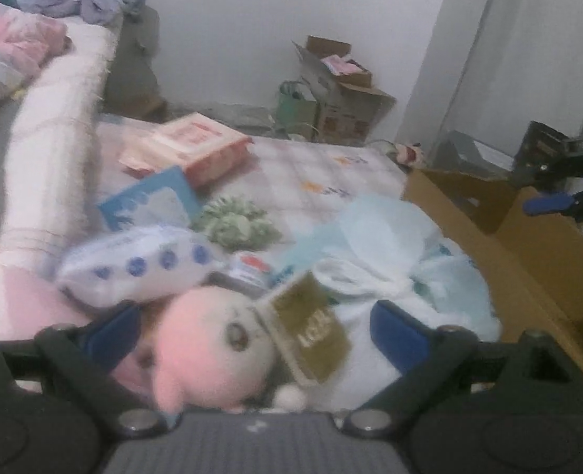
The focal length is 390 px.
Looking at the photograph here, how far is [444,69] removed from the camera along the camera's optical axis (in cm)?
163.3

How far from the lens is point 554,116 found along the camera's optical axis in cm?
127.7

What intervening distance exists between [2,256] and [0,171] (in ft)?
0.566

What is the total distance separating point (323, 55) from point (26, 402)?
2.184m

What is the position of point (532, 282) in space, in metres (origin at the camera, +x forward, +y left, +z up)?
(0.549, -0.392, -0.077)

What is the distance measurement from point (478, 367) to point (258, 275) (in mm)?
269

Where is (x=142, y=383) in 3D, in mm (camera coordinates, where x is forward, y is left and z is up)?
(228, 93, -95)

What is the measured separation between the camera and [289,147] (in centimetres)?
71.0

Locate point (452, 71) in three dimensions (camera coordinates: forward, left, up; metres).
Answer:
(1.657, -0.786, 0.772)

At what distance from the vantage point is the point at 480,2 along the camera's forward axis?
1.455 meters

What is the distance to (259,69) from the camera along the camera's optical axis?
1969mm

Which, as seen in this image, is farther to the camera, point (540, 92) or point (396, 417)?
point (540, 92)

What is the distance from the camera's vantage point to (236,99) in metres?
2.032

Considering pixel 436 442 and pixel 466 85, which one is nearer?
pixel 436 442

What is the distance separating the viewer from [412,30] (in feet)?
5.250

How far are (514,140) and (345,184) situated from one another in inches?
48.61

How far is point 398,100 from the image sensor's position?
5.758 ft

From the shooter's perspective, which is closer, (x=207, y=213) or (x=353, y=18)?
(x=207, y=213)

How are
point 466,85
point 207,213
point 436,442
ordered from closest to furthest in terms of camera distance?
1. point 436,442
2. point 207,213
3. point 466,85

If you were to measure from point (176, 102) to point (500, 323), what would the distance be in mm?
1946

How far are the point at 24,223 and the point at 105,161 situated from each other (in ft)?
0.761

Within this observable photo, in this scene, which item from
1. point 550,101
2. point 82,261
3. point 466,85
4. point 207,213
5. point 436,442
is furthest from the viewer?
point 466,85

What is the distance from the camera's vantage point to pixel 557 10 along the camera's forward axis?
3.792 ft
